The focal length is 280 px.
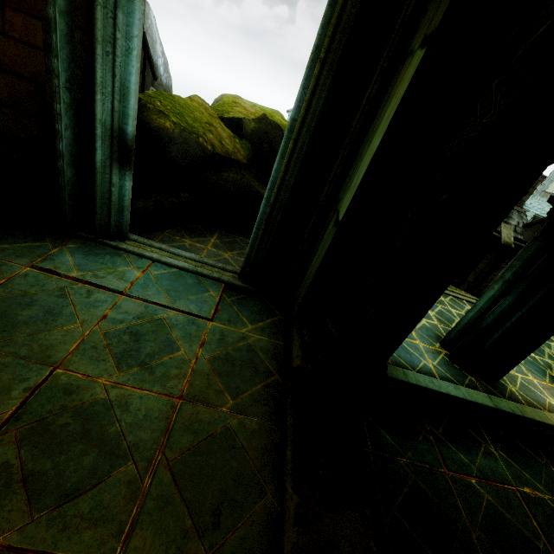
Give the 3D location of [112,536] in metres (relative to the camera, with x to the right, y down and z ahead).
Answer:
(-1.03, 1.62, 1.73)

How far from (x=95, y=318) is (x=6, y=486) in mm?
1536

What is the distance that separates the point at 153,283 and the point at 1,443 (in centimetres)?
208

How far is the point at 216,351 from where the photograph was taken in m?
3.16

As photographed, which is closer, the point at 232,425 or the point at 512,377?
the point at 232,425

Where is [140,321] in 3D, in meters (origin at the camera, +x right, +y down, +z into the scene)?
(-1.55, 0.51, 3.15)

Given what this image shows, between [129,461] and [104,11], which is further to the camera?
[104,11]

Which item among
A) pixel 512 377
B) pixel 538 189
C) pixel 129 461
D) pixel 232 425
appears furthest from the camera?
pixel 538 189

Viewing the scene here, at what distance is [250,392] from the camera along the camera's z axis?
113 inches

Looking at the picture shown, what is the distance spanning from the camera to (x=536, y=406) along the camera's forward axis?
5.31m

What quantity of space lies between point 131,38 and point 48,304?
2935 millimetres

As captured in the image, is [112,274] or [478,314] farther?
[478,314]

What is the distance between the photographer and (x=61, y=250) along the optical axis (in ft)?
11.8

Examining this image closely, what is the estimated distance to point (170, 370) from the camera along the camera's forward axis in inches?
109

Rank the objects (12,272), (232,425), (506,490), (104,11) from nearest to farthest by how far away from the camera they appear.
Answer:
1. (232,425)
2. (104,11)
3. (12,272)
4. (506,490)

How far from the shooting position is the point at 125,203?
387 centimetres

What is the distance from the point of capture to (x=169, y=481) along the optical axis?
2.02 m

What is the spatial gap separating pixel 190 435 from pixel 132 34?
399 cm

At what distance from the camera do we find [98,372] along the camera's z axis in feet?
8.27

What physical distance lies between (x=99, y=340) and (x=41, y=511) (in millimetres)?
1379

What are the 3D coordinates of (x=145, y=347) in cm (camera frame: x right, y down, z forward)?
(-137, 74, 290)

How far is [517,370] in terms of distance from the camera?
6172mm

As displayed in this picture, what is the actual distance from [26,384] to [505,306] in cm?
652
